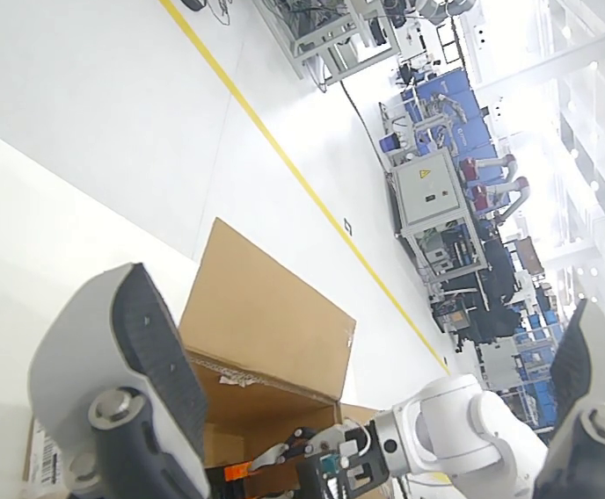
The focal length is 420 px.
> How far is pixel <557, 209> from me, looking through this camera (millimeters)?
6000
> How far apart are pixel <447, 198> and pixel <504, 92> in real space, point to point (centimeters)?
225.4
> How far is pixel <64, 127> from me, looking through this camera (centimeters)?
138.7
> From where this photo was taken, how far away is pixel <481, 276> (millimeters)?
4826
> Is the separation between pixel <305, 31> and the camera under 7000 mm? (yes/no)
Yes
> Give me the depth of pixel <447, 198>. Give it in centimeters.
449.1
